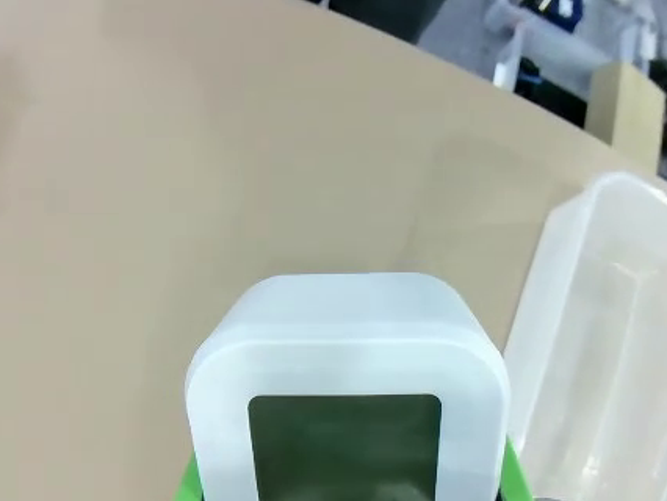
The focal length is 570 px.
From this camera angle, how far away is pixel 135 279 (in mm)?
461

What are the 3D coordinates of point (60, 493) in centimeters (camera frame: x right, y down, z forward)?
(-24.2, 20.9, 42.8)

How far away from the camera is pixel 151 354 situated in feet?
1.502

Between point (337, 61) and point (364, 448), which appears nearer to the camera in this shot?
point (364, 448)

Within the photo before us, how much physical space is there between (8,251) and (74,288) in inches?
2.79

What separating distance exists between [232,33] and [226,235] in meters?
0.189

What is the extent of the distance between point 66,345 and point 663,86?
1.946 meters

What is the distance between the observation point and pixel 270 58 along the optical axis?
502 millimetres

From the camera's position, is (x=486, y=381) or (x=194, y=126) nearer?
(x=486, y=381)

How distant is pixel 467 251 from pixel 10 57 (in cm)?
47.0

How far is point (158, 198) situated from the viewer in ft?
1.547

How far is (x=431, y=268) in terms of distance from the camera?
1.686 feet

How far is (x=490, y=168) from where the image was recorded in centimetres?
53.6

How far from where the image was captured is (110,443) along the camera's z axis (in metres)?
0.443

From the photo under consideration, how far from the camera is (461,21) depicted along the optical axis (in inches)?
63.55

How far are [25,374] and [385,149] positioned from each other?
0.379m

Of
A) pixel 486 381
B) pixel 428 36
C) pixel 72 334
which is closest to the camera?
pixel 486 381

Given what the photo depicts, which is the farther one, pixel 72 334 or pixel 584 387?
pixel 584 387

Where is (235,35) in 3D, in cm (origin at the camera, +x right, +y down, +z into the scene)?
(-9.0, -20.0, 49.8)

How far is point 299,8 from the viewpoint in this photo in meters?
0.513

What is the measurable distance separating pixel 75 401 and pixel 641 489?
55.1 centimetres

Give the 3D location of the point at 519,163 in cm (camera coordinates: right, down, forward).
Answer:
(18.4, -8.9, 54.3)

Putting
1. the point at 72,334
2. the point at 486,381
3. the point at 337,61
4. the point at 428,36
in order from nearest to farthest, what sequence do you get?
1. the point at 486,381
2. the point at 72,334
3. the point at 337,61
4. the point at 428,36
